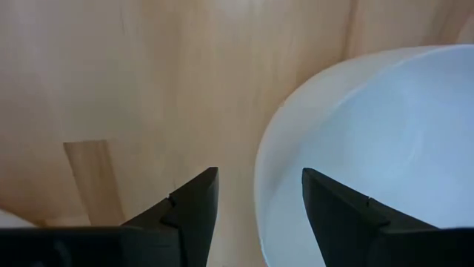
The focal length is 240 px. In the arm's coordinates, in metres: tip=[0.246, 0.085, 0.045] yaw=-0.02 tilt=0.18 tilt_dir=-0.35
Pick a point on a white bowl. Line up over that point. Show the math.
White bowl: pixel (372, 125)
Going straight down, the gripper lands at: (242, 136)
Error right in the picture ~ 0.088 m
Error up in the picture ~ 0.003 m
Picture right, in the arm's axes = (cos(yaw), sin(yaw)) = (cos(-0.02), sin(-0.02)) = (1.000, -0.020)
Picture up, in the arm's axes = (-sin(yaw), cos(yaw)) = (0.020, 1.000)
Move = error right * picture right + error up * picture up = 0.088 * (1.000, -0.020) + 0.003 * (0.020, 1.000) = (0.088, 0.001) m
New position = tip + move = (0.246, 0.085) + (0.088, 0.001) = (0.334, 0.086) m
Length of the move = sqrt(0.088**2 + 0.001**2) = 0.088 m
Lined up to begin with (within 0.02 m)? 0.088 >= 0.02, so no
